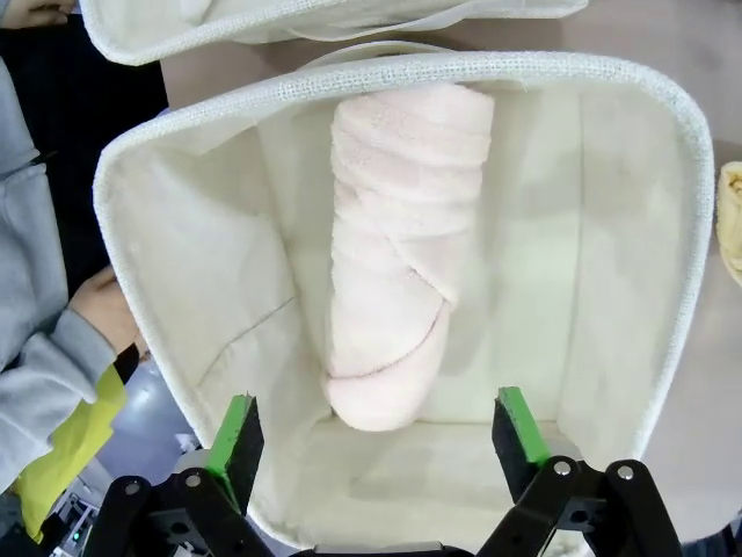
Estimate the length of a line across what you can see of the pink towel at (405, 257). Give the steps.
Actual span ~ 7.1 cm
Endpoints: (331, 250), (466, 263)
Apparent span = sqrt((466 - 331)**2 + (263 - 250)**2) = 136 px
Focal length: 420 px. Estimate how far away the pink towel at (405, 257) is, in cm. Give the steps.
Depth = focal length * actual span / apparent span = 420 * 7.1 / 136 = 21.9 cm
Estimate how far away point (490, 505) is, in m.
0.27
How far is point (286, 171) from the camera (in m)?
0.25
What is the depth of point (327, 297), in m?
0.30
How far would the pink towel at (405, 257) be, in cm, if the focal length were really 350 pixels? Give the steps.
Depth = focal length * actual span / apparent span = 350 * 7.1 / 136 = 18.3 cm
